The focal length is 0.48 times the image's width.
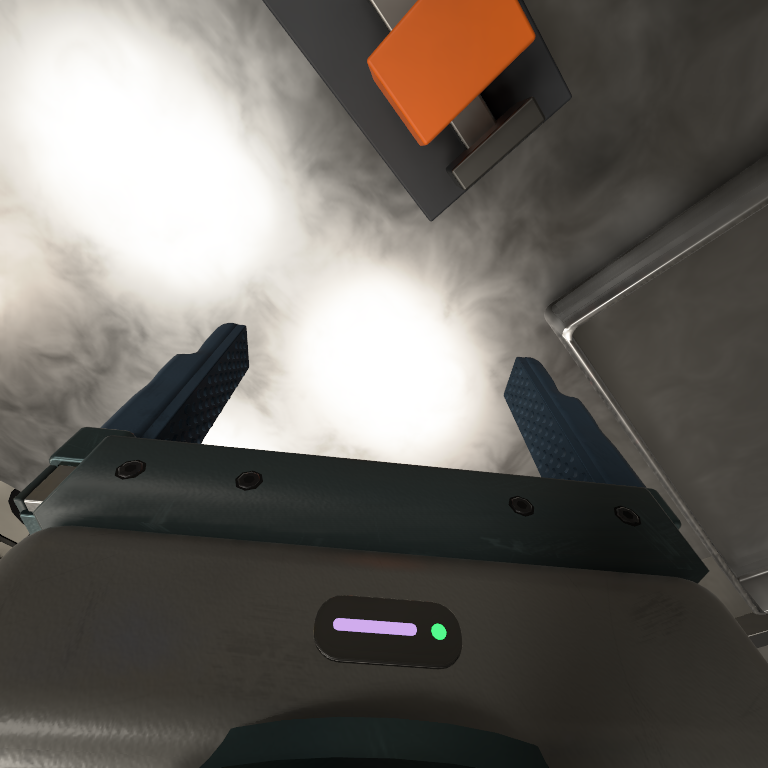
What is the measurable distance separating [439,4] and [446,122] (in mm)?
48

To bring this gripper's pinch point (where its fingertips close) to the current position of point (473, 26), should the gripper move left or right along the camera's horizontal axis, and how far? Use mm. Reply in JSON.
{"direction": "right", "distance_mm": 45}

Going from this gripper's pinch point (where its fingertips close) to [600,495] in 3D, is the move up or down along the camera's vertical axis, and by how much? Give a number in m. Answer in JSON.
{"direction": "down", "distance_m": 0.032}

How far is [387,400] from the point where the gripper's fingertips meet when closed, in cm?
30.4

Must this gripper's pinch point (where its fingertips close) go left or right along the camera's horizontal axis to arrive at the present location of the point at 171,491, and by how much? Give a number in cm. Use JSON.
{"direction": "left", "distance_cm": 3.5}

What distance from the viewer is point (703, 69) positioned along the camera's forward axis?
11.72 inches

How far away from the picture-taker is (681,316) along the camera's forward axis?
392 millimetres

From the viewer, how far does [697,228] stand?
31.7 centimetres

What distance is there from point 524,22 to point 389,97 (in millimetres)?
73

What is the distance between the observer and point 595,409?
463 mm

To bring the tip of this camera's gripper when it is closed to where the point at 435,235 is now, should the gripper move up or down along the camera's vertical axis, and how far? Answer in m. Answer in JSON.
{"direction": "up", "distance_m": 0.132}

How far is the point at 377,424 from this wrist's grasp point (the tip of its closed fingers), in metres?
0.328

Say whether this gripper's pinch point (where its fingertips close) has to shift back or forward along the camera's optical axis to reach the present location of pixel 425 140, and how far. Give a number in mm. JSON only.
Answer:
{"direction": "forward", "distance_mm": 50}

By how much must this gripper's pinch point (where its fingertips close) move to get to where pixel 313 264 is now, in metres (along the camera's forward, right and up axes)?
(0.222, -0.069, 0.110)

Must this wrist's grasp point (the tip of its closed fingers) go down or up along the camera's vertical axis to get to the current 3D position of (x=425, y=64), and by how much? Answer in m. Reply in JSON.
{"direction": "up", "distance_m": 0.154}

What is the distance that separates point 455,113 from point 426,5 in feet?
0.152

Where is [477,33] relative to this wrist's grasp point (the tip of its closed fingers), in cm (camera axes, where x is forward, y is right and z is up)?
(2.7, 4.7, 16.3)

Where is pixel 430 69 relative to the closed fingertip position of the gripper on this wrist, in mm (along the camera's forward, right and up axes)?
(34, 25, 152)

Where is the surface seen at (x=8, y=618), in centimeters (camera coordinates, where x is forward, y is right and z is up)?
(4.6, -4.5, -2.8)

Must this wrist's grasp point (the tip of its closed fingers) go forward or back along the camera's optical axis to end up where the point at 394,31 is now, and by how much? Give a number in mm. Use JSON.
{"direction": "forward", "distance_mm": 27}
